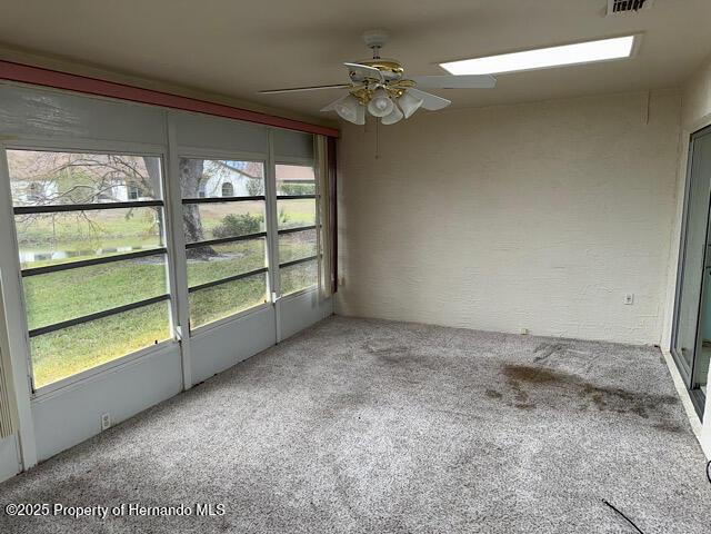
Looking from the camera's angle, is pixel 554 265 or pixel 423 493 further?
pixel 554 265

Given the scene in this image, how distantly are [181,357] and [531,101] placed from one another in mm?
4227

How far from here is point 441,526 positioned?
230 centimetres

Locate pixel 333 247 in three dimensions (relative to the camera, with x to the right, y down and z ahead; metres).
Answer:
(-0.28, -0.25, 5.96)

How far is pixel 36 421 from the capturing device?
9.50ft

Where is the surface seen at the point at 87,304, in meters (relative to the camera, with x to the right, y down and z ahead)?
(-1.84, 0.26, 3.22)

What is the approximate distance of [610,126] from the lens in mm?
4676

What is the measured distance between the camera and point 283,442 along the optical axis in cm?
312

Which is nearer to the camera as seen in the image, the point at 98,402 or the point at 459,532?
the point at 459,532

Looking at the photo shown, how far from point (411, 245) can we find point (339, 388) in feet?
7.71

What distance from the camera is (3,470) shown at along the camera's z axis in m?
2.72

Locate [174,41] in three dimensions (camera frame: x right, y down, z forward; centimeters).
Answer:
(-101, -126, 263)

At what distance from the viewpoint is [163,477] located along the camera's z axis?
108 inches

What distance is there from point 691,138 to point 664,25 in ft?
6.93

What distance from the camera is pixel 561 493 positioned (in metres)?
2.54

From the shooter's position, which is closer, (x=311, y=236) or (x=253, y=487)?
(x=253, y=487)

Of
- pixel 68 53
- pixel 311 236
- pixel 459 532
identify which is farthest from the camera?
pixel 311 236

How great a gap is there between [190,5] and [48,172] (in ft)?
5.11

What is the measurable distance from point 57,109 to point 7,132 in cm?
35

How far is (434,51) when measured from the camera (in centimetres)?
290

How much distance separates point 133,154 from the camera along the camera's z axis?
11.3ft

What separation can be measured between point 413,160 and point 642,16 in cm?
329

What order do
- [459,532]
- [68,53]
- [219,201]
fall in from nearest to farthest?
[459,532] < [68,53] < [219,201]
